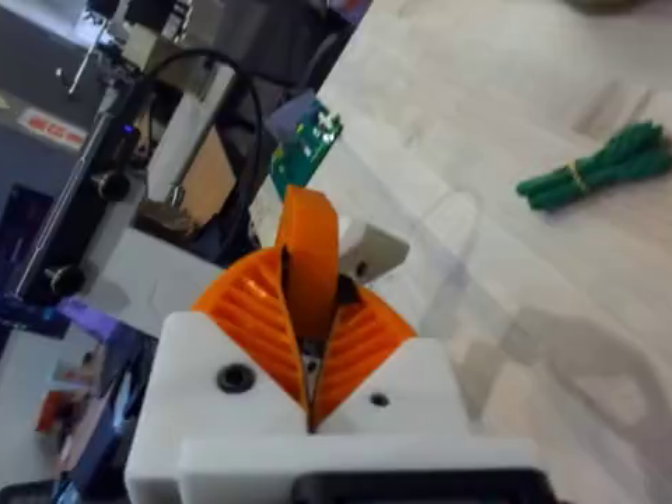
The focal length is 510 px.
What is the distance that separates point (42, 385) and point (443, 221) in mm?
2687

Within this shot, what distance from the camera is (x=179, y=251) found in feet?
1.035

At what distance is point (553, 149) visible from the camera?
1.353 ft

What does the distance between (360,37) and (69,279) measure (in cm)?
66.0

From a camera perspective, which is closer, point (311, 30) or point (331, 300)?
point (331, 300)

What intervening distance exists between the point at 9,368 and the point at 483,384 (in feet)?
9.088

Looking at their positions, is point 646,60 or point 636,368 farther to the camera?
point 646,60

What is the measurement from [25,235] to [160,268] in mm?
1758

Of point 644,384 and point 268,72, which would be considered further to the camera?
point 268,72

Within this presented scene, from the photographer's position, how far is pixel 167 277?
31.1 cm

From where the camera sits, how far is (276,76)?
5.126ft

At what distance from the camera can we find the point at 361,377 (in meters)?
0.150

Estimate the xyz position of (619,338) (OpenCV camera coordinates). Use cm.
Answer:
(16.8, 5.1, 31.8)

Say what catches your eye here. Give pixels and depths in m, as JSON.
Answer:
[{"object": "vegetable", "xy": [598, 167], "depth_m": 0.351}]

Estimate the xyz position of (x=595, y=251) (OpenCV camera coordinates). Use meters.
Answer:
(0.171, -0.001, 0.351)

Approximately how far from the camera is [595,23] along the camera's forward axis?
0.428m

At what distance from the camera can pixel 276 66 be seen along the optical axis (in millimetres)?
1588

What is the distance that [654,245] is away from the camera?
322 millimetres
